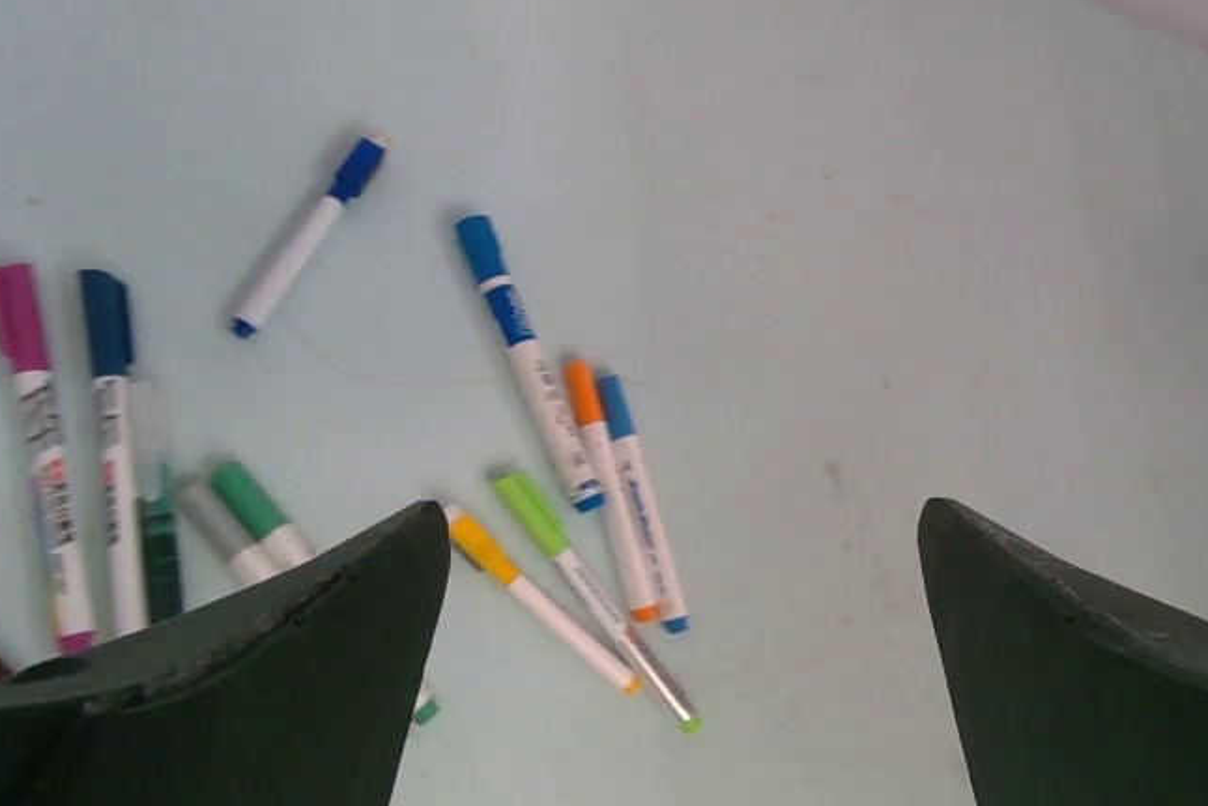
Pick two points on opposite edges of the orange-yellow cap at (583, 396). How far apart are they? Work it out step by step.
Physical size ~ 3.1 cm
Endpoints: (574, 360), (591, 423)
Size in the image = sqrt((591 - 574)**2 + (423 - 360)**2) = 65 px
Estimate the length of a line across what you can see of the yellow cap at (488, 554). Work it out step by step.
Physical size ~ 4.1 cm
Endpoints: (444, 510), (514, 580)
Size in the image = sqrt((514 - 444)**2 + (580 - 510)**2) = 99 px
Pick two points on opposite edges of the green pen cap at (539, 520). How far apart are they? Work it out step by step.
Physical size ~ 4.0 cm
Endpoints: (506, 475), (562, 550)
Size in the image = sqrt((562 - 506)**2 + (550 - 475)**2) = 94 px
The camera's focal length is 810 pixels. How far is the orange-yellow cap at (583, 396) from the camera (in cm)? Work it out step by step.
Depth = focal length * physical size / size in the image = 810 * 3.1 / 65 = 38.6 cm
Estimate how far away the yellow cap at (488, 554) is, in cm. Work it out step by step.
Depth = focal length * physical size / size in the image = 810 * 4.1 / 99 = 33.5 cm
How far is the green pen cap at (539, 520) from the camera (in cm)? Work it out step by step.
Depth = focal length * physical size / size in the image = 810 * 4.0 / 94 = 34.5 cm
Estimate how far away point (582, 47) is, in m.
0.43
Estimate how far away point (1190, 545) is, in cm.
56.6
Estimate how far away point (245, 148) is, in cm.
33.8
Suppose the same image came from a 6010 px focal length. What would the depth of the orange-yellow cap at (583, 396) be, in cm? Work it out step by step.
Depth = focal length * physical size / size in the image = 6010 * 3.1 / 65 = 286.6 cm
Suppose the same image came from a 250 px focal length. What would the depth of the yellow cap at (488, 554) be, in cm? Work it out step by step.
Depth = focal length * physical size / size in the image = 250 * 4.1 / 99 = 10.4 cm
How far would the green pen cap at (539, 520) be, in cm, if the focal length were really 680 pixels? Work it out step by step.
Depth = focal length * physical size / size in the image = 680 * 4.0 / 94 = 28.9 cm
